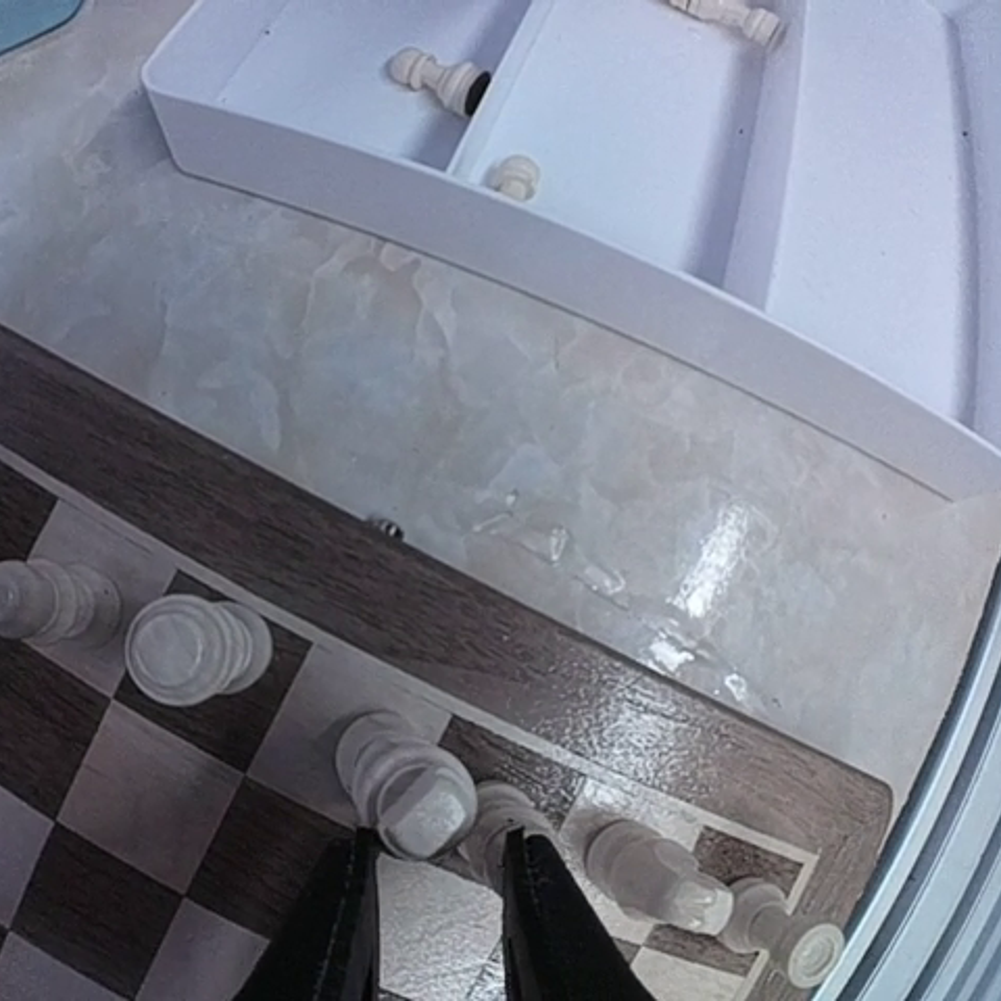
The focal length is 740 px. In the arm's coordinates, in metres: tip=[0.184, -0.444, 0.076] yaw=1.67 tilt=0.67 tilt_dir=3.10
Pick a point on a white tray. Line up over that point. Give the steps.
White tray: pixel (806, 217)
Spot straight below the gripper: (405, 785)
Error right in the image ~ 0.127 m
Error up in the image ~ 0.157 m
Image right, in the arm's axes = (cos(yaw), sin(yaw)) = (cos(1.67), sin(1.67)) = (-0.099, 0.995)
Image up, in the arm's axes = (-sin(yaw), cos(yaw)) = (-0.995, -0.099)
Move = error right * image right + error up * image up = 0.127 * (-0.099, 0.995) + 0.157 * (-0.995, -0.099) = (-0.169, 0.111) m
Goal = tip + move = (0.184, -0.444) + (-0.169, 0.111) = (0.015, -0.333) m
Length of the move = sqrt((-0.169)**2 + 0.111**2) = 0.202 m
Lined up before the move (within 0.02 m)? 0.202 >= 0.02, so no
